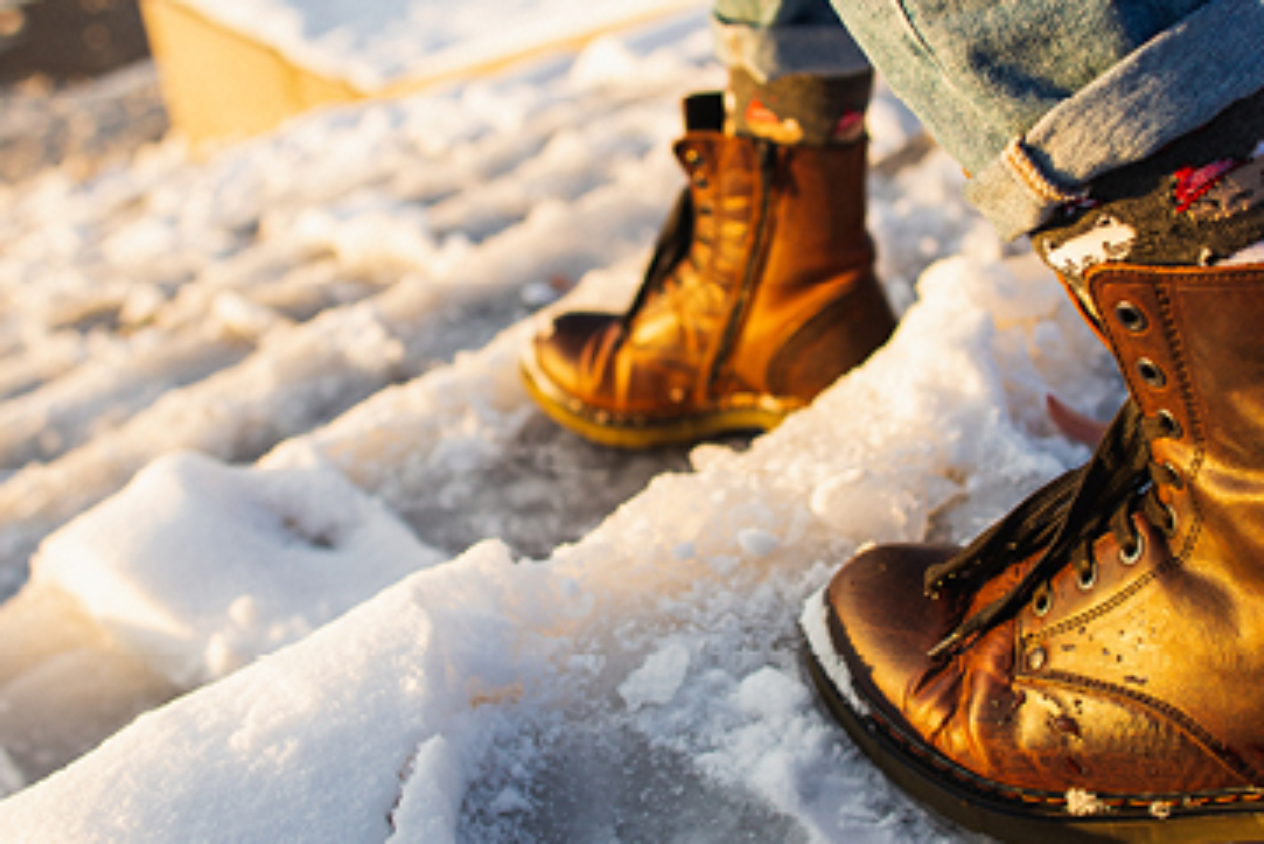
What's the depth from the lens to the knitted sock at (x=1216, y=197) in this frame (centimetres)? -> 40.8 cm
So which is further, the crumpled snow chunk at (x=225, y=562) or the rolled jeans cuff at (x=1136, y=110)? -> The crumpled snow chunk
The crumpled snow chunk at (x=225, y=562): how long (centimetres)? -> 22.2 cm
